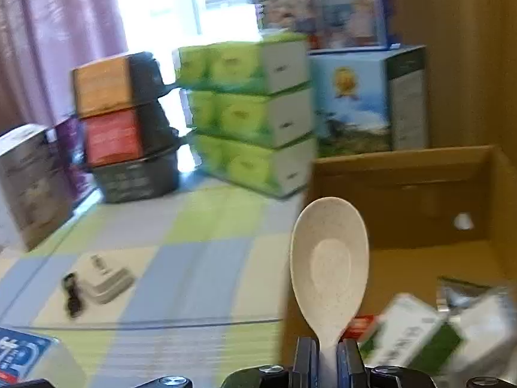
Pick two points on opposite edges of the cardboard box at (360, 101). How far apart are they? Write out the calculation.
True span: about 18.1 cm
Endpoints: (316, 105), (426, 96)
Span in the image = sqrt((426 - 316)^2 + (105 - 96)^2) = 110 px
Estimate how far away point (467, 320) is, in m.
0.347
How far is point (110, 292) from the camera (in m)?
0.539
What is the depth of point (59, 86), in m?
1.511
